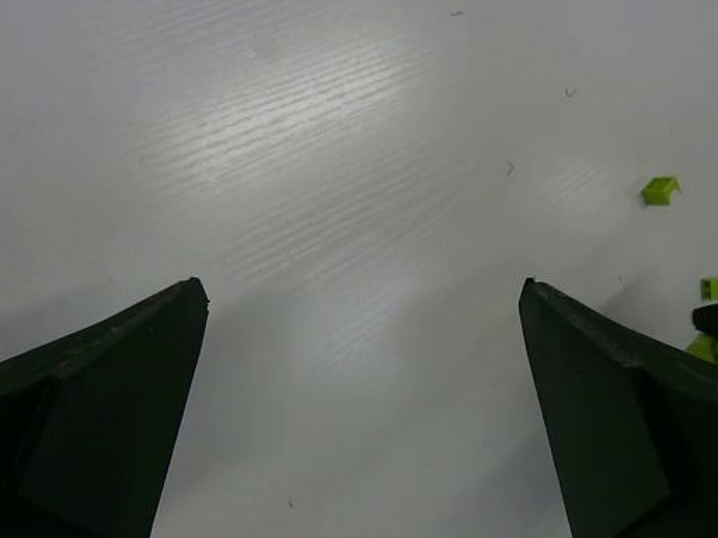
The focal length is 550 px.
(1) How far off is the lime-green lego at x=658, y=191 from the hand's fingertips?
Options: 0.51 meters | 0.28 meters
Solution: 0.28 meters
